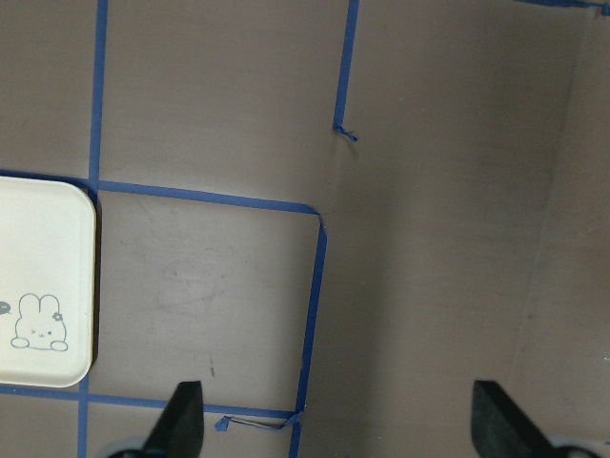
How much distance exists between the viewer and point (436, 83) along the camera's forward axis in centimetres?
45.0

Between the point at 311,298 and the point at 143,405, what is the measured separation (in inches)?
8.82

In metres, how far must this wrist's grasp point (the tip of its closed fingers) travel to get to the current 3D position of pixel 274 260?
0.318

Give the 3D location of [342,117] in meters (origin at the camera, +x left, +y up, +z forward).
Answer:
(-0.036, 0.115, 0.451)

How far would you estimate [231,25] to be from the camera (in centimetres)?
43.2

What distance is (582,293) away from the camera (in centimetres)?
49.7

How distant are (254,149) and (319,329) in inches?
8.18

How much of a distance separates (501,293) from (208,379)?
341mm

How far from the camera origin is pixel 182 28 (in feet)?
1.410

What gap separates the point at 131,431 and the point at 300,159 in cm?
36.0

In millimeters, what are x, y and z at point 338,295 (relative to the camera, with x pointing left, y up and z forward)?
(-34, -70, 484)

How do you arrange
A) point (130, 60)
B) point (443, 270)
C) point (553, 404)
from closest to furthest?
point (130, 60) → point (443, 270) → point (553, 404)

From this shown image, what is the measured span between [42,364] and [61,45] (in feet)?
1.091

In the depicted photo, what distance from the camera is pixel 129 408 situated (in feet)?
1.624

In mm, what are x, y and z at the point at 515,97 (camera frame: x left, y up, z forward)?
(-215, 137, 456)

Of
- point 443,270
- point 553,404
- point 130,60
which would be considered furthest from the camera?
point 553,404

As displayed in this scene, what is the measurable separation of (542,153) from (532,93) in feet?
0.205

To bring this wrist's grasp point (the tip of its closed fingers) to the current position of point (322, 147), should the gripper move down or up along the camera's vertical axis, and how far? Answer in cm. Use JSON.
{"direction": "up", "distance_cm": 14.3}

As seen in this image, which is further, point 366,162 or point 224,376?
point 224,376

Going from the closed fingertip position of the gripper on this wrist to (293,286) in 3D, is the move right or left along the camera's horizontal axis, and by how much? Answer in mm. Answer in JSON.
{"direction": "left", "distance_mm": 28}

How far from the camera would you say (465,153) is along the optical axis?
1.521 ft

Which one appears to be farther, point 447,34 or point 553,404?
point 553,404

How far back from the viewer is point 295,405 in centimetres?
50.4

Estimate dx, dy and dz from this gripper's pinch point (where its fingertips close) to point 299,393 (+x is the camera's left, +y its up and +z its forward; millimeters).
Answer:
(21, -127, 341)

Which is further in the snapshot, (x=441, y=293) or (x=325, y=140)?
(x=441, y=293)

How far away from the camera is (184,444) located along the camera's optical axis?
12.4 centimetres

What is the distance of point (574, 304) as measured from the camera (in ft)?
1.637
